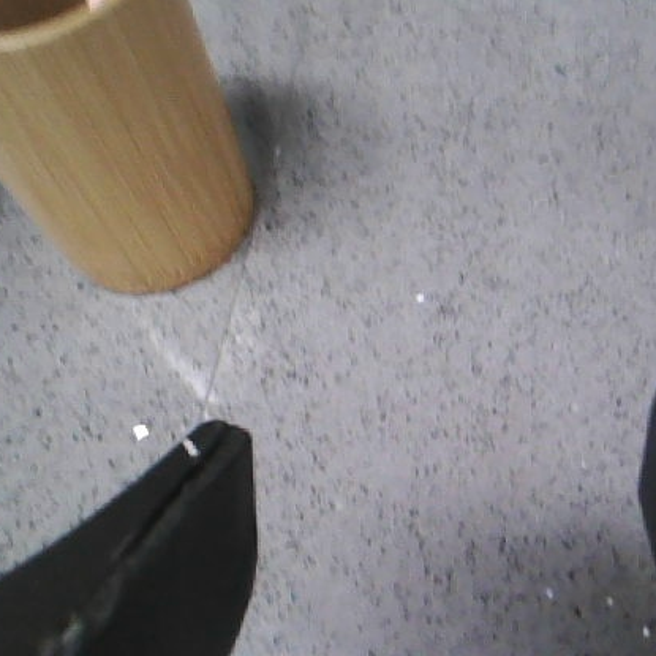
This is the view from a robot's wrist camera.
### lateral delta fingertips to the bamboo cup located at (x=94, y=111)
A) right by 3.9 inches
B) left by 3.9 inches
B

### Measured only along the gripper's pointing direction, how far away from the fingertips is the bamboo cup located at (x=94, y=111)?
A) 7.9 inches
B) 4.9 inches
B

